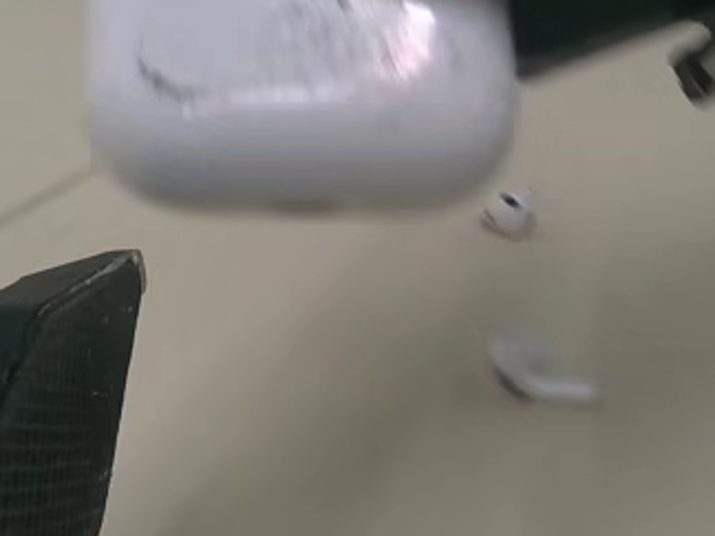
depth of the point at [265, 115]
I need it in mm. 91 mm
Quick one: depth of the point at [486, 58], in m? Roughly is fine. 0.09 m
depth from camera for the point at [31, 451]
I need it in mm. 70 mm
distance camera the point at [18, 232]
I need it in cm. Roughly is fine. 29 cm
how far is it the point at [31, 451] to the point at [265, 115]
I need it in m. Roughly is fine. 0.04 m
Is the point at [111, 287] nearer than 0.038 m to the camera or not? No
